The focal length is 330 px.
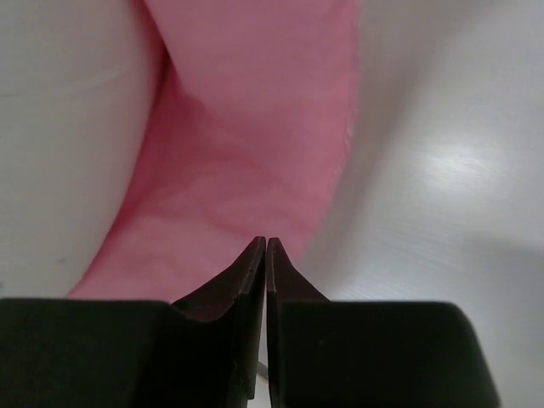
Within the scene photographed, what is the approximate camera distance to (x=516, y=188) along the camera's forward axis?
24.0cm

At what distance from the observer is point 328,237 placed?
1.147ft

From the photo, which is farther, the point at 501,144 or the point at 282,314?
the point at 501,144

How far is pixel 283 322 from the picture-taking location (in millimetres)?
32

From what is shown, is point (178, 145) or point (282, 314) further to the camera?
point (178, 145)

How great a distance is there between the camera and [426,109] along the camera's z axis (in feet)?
0.92

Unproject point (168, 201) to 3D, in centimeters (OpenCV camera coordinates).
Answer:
(-11.6, -0.1, 34.9)

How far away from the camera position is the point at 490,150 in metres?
0.25

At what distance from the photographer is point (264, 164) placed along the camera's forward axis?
0.33m

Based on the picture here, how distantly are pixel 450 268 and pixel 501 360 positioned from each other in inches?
2.95

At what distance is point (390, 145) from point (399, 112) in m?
0.03

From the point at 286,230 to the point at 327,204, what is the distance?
0.163 ft

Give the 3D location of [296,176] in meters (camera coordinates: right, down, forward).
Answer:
(0.016, -0.024, 0.322)

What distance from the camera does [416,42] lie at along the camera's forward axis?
28.3cm

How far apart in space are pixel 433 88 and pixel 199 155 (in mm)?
227

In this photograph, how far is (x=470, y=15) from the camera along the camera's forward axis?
0.838ft

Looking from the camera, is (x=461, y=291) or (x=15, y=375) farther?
(x=461, y=291)

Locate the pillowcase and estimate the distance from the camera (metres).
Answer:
[246, 153], 0.330 metres
